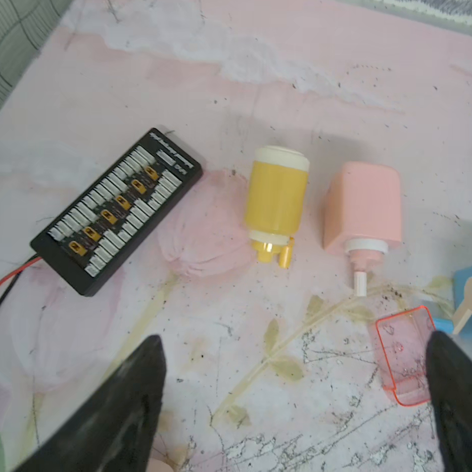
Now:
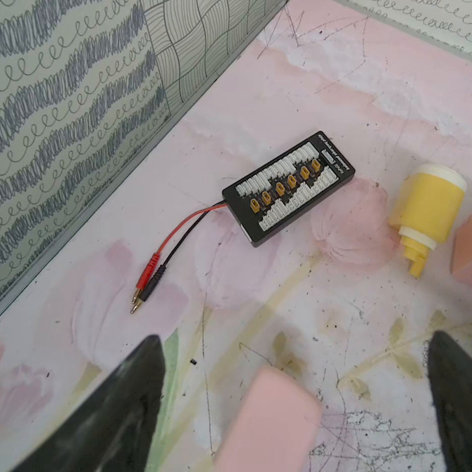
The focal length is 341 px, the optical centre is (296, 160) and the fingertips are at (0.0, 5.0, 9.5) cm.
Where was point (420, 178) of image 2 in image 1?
[256, 169]
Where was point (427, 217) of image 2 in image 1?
[271, 213]
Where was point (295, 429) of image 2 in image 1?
out of view
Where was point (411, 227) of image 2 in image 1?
[256, 229]
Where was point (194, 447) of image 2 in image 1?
out of view
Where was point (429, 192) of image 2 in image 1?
[268, 185]
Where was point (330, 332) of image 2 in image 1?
[196, 365]
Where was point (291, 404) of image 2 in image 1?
out of view
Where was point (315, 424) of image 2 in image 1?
out of view
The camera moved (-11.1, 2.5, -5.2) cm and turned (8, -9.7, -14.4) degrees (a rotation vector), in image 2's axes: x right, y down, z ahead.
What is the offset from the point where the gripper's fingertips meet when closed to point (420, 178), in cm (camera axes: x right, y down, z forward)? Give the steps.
In image 1: (256, 169)
Lens distortion: small
Without the rotation = (256, 169) rotated by (-8, 9.7, 14.4) degrees = (306, 213)
Shift in x = 306 - 420 = -114 px
Pixels from centre = 306 - 296 = 10 px
Depth = (focal length * move right - pixels from centre * move ahead) / shift = (341 * (-11.1) - 10 * (-5.2)) / (-114) = (-3785.1 - (-52)) / (-114) = -3733.1 / (-114) = 32.7 cm
Right of the camera = (x - centre x) * depth / focal length = (420 - 296) * 32.7 / 341 = 11.9 cm
Down from the camera = (y - centre y) * depth / focal length = (178 - 160) * 32.7 / 341 = 1.7 cm
Offset = (right, down, depth) - fingertips = (11.9, 1.7, 32.7) - (0.0, 5.0, 9.5) = (11.9, -3.3, 23.2) cm
Between the fingers? no
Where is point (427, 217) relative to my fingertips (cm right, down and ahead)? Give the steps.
In image 1: (271, 213)
Lens distortion: small
Without the rotation = (271, 213) rotated by (-8, 9.7, 14.4) degrees = (310, 262)
Shift in x = 310 - 427 = -117 px
Pixels from centre = 310 - 296 = 14 px
Depth = (focal length * move right - pixels from centre * move ahead) / shift = (341 * (-11.1) - 14 * (-5.2)) / (-117) = (-3785.1 - (-72.8)) / (-117) = -3712.3 / (-117) = 31.7 cm
Right of the camera ~ 12.3 cm
Down from the camera ~ 5.0 cm
Offset = (right, down, depth) - fingertips = (12.3, 5.0, 31.7) - (0.0, 5.0, 9.5) = (12.3, 0.0, 22.2) cm
Between the fingers? no
